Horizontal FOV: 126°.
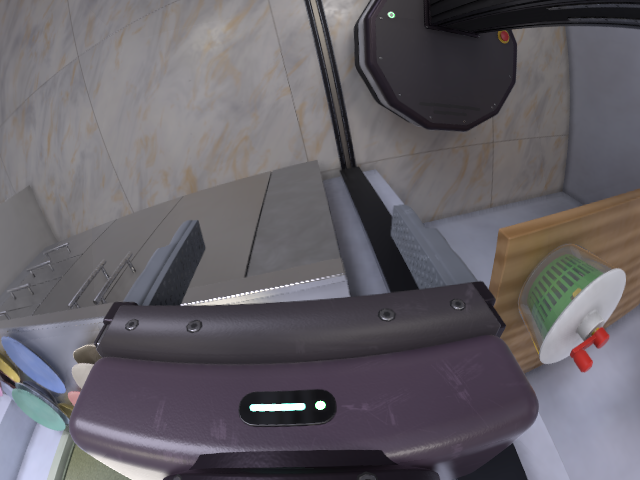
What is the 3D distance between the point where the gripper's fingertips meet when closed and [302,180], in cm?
66.0

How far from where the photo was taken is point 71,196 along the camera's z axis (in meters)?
1.014

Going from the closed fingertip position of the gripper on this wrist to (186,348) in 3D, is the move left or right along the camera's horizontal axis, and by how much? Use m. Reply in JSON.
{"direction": "left", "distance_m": 0.019}

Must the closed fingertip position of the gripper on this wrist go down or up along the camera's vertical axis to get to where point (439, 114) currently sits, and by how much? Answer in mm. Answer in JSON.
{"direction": "up", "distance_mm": 359}

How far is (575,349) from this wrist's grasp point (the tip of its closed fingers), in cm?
40.1

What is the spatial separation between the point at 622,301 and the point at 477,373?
917 mm

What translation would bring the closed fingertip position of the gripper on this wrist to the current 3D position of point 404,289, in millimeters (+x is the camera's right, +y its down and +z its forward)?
(160, 93, 319)

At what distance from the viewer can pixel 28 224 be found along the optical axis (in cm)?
92.3

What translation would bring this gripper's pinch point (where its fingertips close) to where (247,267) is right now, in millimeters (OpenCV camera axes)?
(-113, 55, 330)

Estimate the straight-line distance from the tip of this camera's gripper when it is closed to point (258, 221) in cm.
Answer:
49.7

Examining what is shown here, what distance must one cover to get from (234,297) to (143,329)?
10.73 inches

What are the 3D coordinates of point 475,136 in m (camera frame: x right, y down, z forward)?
(0.646, -0.430, 1.033)

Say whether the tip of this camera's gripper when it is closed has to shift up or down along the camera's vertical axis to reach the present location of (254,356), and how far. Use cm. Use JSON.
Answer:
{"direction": "down", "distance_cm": 3.4}

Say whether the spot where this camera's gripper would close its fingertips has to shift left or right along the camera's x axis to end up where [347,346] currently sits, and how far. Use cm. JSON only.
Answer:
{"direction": "right", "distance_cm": 2.0}

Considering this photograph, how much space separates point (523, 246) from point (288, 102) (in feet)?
2.868

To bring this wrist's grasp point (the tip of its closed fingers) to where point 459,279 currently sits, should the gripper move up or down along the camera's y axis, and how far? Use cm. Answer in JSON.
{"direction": "down", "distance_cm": 2.2}

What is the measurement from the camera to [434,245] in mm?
121

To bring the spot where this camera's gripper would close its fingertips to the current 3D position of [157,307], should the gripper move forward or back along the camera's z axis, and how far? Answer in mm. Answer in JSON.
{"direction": "back", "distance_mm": 88}

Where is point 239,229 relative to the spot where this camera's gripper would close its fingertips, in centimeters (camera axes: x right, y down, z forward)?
(-16.4, -1.6, 45.8)

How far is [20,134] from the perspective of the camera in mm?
804
